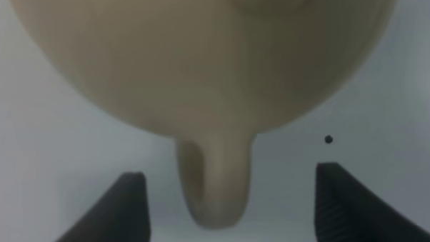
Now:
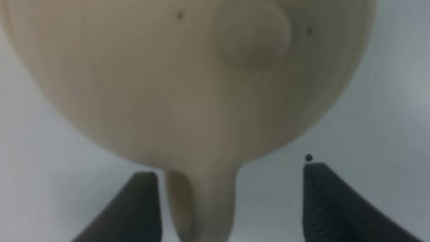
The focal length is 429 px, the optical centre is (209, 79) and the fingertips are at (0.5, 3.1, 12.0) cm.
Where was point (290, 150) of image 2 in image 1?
[307, 134]
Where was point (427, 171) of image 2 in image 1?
out of view
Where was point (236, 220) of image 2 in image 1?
[250, 197]
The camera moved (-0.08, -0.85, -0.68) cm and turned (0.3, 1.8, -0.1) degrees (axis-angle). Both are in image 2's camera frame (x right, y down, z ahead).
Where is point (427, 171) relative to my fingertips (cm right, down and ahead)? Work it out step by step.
In image 1: out of view, so can't triangulate
Depth ≈ 20.4 cm
Right of the camera ≈ 10.2 cm
Down from the camera ≈ 4.3 cm
From the fingertips = (right, down, depth) - fingertips = (10.2, 4.3, 20.4) - (0.5, 3.1, 12.0) = (9.7, 1.2, 8.4) cm
Would the fingertips close on that exact spot? no
